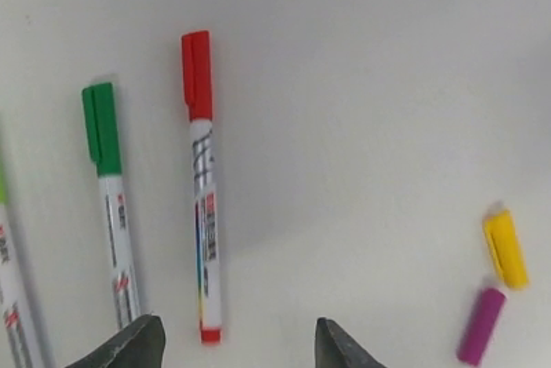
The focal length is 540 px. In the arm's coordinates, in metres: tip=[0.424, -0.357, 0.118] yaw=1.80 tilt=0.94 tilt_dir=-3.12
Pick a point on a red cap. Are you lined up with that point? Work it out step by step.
Red cap: at (196, 43)
Where the gripper would land if lowered vertically: (207, 313)
Error right in the image ≈ -0.007 m
Error up in the image ≈ 0.121 m
Image right, in the arm's axes = (cos(yaw), sin(yaw)) = (cos(1.80), sin(1.80)) = (-0.227, 0.974)
Image up, in the arm's axes = (-sin(yaw), cos(yaw)) = (-0.974, -0.227)
Move = error right × image right + error up × image up = -0.007 × (-0.227, 0.974) + 0.121 × (-0.974, -0.227) = (-0.116, -0.034) m
Target = tip + move = (0.424, -0.357) + (-0.116, -0.034) = (0.308, -0.391) m
Length of the move = √((-0.116)² + (-0.034)²) = 0.121 m
Lined up (within 0.02 m)? 0.121 ≥ 0.02, so no
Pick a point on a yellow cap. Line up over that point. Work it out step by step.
Yellow cap: at (502, 239)
Where the gripper would land if lowered vertically: (207, 313)
Error right in the image ≈ 0.154 m
Error up in the image ≈ 0.036 m
Image right, in the arm's axes = (cos(yaw), sin(yaw)) = (cos(1.80), sin(1.80)) = (-0.227, 0.974)
Image up, in the arm's axes = (-sin(yaw), cos(yaw)) = (-0.974, -0.227)
Move = error right × image right + error up × image up = 0.154 × (-0.227, 0.974) + 0.036 × (-0.974, -0.227) = (-0.070, 0.142) m
Target = tip + move = (0.424, -0.357) + (-0.070, 0.142) = (0.354, -0.215) m
Length of the move = √((-0.070)² + 0.142²) = 0.158 m
Lined up already (within 0.02 m)? 0.158 ≥ 0.02, so no
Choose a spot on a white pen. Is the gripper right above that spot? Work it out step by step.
White pen: at (98, 98)
Where the gripper would land if lowered vertically: (207, 313)
Error right in the image ≈ -0.048 m
Error up in the image ≈ 0.092 m
Image right, in the arm's axes = (cos(yaw), sin(yaw)) = (cos(1.80), sin(1.80)) = (-0.227, 0.974)
Image up, in the arm's axes = (-sin(yaw), cos(yaw)) = (-0.974, -0.227)
Move = error right × image right + error up × image up = -0.048 × (-0.227, 0.974) + 0.092 × (-0.974, -0.227) = (-0.079, -0.068) m
Target = tip + move = (0.424, -0.357) + (-0.079, -0.068) = (0.345, -0.425) m
Length of the move = √((-0.079)² + (-0.068)²) = 0.104 m
Lined up (within 0.02 m)? 0.104 ≥ 0.02, so no
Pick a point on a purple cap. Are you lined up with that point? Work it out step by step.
Purple cap: at (489, 302)
Where the gripper would land if lowered vertically: (207, 313)
Error right in the image ≈ 0.147 m
Error up in the image ≈ 0.004 m
Image right, in the arm's axes = (cos(yaw), sin(yaw)) = (cos(1.80), sin(1.80)) = (-0.227, 0.974)
Image up, in the arm's axes = (-sin(yaw), cos(yaw)) = (-0.974, -0.227)
Move = error right × image right + error up × image up = 0.147 × (-0.227, 0.974) + 0.004 × (-0.974, -0.227) = (-0.037, 0.142) m
Target = tip + move = (0.424, -0.357) + (-0.037, 0.142) = (0.387, -0.215) m
Length of the move = √((-0.037)² + 0.142²) = 0.147 m
Lined up (within 0.02 m)? 0.147 ≥ 0.02, so no
